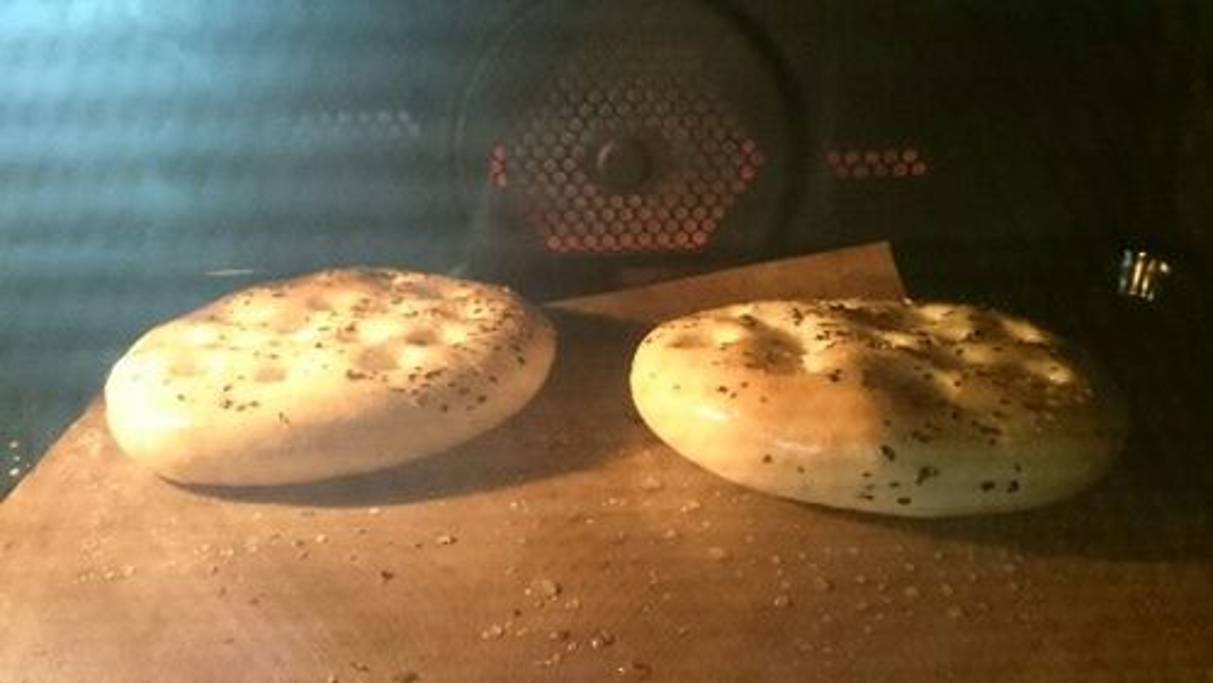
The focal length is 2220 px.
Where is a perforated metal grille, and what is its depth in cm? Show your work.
Pixel: (638, 120)
Edges: (489, 176), (747, 134)
Span in the image = sqrt((747 - 489)^2 + (176 - 134)^2) = 261 px
Real span ≈ 12.5 cm
Distance = focal length * real span / span in the image = 2220 * 12.5 / 261 = 106.3 cm
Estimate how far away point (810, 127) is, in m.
1.056
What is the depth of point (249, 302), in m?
1.086
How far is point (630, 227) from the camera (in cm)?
109.4
